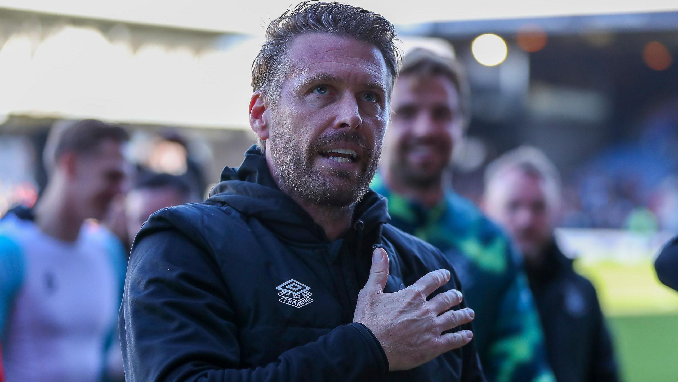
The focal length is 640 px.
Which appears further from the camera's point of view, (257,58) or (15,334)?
(15,334)

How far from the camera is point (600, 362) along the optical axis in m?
3.78

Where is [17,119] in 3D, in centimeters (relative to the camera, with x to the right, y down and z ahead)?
(-630, -140, 1248)

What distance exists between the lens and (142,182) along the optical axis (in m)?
4.35

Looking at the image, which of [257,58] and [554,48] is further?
[554,48]

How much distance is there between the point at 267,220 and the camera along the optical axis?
162 centimetres

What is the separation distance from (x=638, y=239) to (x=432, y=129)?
20586 mm

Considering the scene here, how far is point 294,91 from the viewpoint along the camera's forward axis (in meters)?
1.68

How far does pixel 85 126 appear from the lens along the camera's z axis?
13.0ft

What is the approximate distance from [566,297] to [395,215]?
1.60 meters

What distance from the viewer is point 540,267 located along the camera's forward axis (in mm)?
4145

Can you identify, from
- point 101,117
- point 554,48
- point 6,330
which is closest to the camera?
point 6,330

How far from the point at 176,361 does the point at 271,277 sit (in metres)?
0.31

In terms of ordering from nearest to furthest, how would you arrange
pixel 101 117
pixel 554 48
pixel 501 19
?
pixel 101 117 → pixel 501 19 → pixel 554 48

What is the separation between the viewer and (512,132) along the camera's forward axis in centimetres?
2516

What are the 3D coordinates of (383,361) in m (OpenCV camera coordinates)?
(0.10, 0.37, 1.38)

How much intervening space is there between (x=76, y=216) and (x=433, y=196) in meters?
2.13

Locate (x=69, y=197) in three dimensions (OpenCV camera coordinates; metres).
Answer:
(-1.59, 0.04, 3.76)

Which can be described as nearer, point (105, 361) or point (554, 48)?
point (105, 361)

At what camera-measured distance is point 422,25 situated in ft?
64.7

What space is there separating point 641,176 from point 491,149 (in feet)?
21.4

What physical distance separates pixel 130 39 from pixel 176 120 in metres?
2.10

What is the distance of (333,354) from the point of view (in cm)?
134
